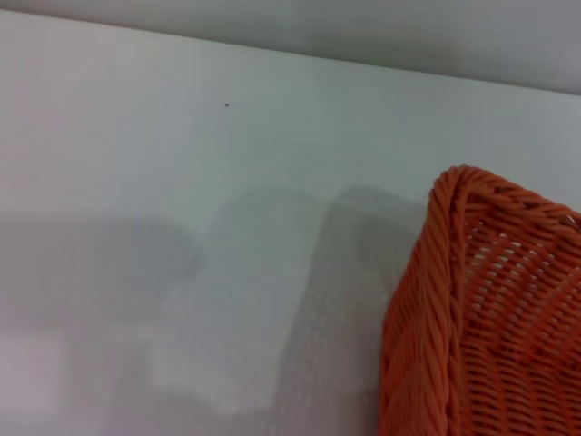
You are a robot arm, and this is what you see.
Operator: i need the depth for pixel (x=26, y=44)
No need to be exact.
Robot: 34 centimetres
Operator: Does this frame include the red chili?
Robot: no
